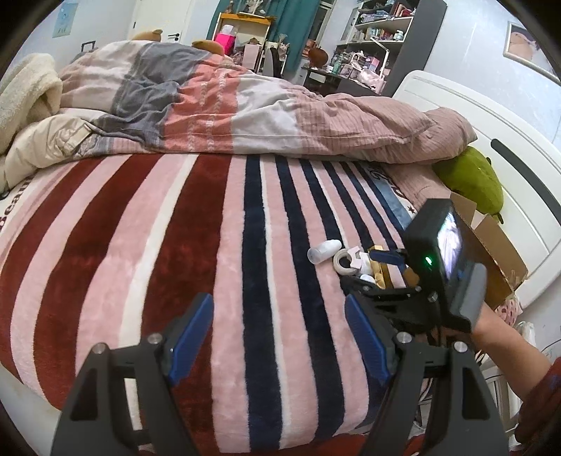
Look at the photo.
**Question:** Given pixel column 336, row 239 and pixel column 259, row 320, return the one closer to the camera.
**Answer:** Pixel column 259, row 320.

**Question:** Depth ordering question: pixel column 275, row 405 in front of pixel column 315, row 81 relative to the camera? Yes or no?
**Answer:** Yes.

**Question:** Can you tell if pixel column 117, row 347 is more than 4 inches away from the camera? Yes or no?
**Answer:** Yes.

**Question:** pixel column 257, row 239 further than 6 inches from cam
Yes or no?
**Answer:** Yes.

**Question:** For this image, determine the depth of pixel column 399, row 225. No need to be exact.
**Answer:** 18 inches.

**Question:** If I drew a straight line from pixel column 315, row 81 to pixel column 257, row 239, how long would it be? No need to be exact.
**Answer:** 80 inches.

